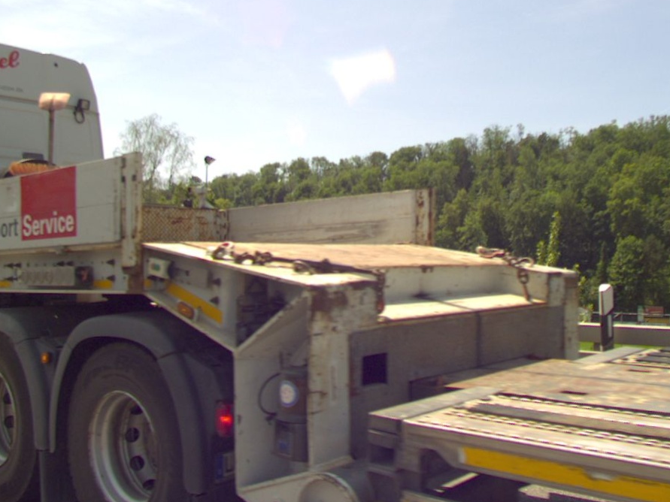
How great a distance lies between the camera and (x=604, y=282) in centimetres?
229

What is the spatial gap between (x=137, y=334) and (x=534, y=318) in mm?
4219

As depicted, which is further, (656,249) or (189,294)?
(656,249)

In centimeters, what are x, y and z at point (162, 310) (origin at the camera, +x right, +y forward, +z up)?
(-92, 396, -31)

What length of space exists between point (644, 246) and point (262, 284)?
7.82ft

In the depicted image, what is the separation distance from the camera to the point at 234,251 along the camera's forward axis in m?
3.22

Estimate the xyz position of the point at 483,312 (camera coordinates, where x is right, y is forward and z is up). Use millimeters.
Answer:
(513, 2584, -206)

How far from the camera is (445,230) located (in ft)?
8.27

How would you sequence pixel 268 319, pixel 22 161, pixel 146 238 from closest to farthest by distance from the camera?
pixel 146 238 < pixel 268 319 < pixel 22 161

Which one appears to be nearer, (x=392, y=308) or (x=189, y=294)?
(x=392, y=308)

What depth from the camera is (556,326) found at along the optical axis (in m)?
2.41

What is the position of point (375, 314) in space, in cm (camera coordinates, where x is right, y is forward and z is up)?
(14, 262, -22)

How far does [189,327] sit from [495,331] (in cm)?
351

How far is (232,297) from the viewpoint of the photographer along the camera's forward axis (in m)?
3.14

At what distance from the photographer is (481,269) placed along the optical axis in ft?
8.09

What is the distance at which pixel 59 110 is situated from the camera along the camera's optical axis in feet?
20.0

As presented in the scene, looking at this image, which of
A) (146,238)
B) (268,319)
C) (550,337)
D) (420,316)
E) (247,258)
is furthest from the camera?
(268,319)

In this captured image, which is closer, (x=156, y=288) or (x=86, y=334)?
(x=156, y=288)

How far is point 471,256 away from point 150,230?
161 cm

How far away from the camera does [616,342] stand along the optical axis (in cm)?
227

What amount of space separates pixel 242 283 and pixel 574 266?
1.33 meters

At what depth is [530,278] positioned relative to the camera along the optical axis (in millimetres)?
2269

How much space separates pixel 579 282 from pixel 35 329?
14.6 ft
